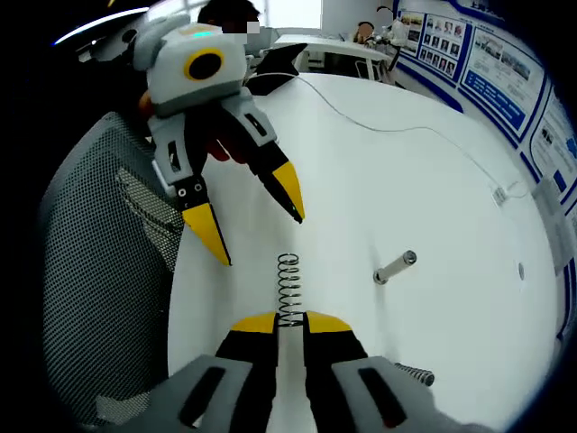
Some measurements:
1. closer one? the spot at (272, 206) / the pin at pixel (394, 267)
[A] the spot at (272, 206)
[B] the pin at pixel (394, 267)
[B]
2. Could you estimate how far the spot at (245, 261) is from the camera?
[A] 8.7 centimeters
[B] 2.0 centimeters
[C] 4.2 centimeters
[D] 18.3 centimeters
[D]
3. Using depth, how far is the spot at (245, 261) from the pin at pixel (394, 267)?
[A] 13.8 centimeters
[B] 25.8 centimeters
[A]
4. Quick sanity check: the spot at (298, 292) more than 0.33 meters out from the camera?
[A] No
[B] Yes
[A]
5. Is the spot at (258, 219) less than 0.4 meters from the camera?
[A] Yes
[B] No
[A]
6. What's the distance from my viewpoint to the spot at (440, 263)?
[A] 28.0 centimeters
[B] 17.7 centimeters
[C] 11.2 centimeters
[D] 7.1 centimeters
[B]
